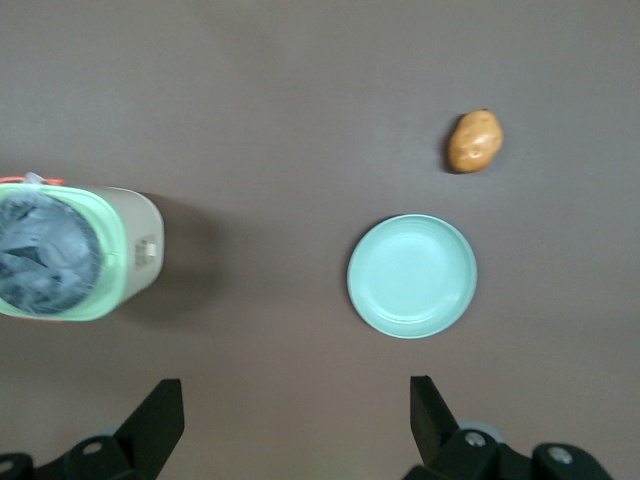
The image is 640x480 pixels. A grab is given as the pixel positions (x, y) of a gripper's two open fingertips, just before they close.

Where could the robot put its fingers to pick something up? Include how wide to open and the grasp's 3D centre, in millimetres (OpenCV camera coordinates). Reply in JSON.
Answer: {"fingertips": [[448, 128], [496, 158]], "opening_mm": 86, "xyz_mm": [220, -145, 570]}

